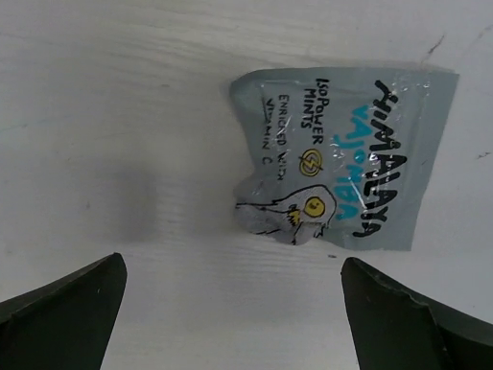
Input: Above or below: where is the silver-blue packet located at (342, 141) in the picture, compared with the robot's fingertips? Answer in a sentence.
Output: In the picture, the silver-blue packet located at (342, 141) is above the robot's fingertips.
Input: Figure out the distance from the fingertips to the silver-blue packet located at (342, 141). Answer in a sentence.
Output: The straight-line distance between the gripper tips and the silver-blue packet located at (342, 141) is 0.076 m.
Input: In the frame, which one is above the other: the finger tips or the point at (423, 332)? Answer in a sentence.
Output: In the frame, the finger tips are above the point at (423, 332).
